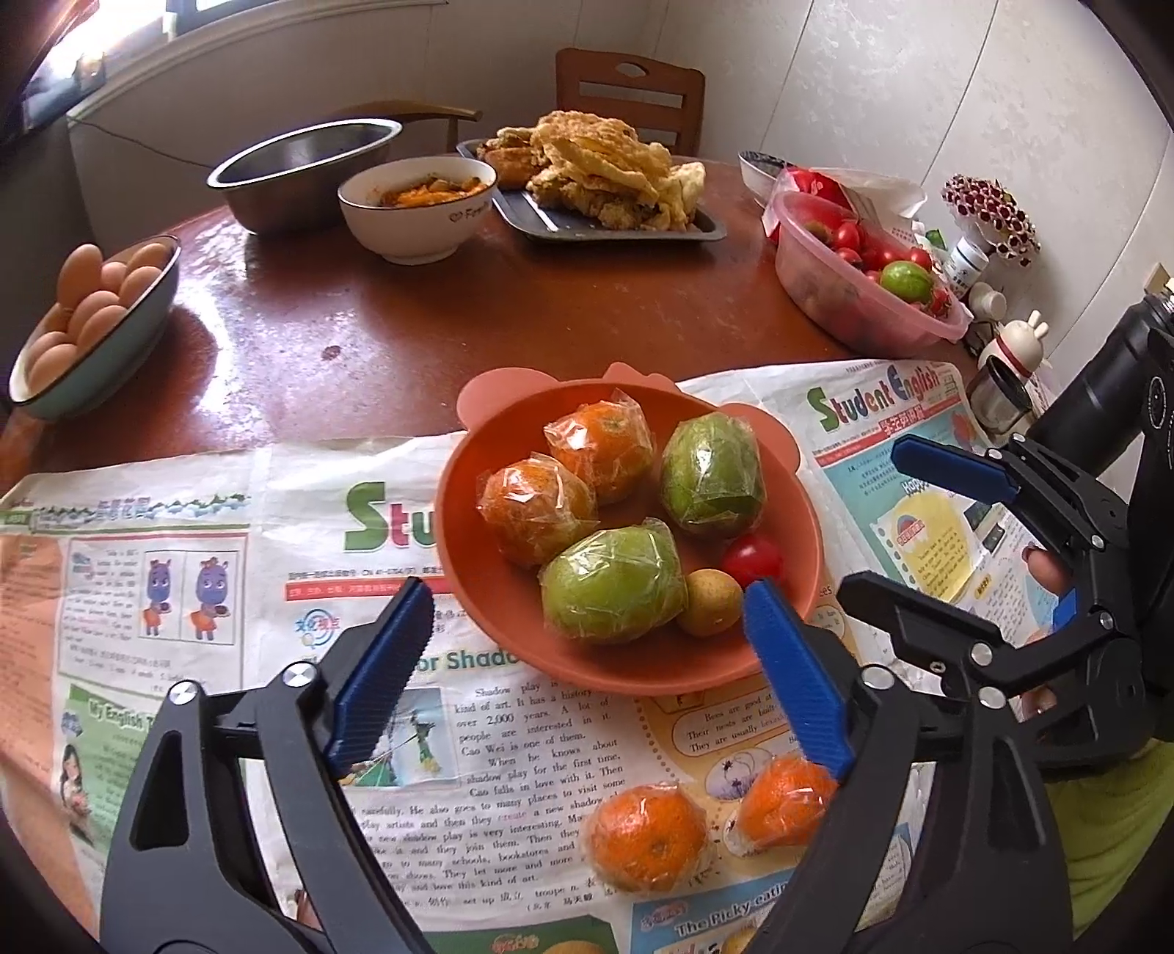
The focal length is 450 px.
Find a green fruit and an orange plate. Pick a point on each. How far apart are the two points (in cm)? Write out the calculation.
Green fruit: at (711, 472), depth ≈ 16.5 cm
Orange plate: at (507, 405), depth ≈ 18.5 cm
Offset in the image plane ≈ 8.4 cm
Depth offset = 18.5 - 16.5 = 2.0 cm
Straight-line distance = √(offset in the image plane² + depth offset²) = √(8.4² + 2.0²) = 8.6 cm
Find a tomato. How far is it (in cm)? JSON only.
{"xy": [752, 558], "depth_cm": 16.4}
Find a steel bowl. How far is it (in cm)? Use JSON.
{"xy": [283, 183], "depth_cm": 23.2}
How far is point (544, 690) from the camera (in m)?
0.149
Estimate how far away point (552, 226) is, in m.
0.344
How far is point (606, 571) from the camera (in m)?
0.137
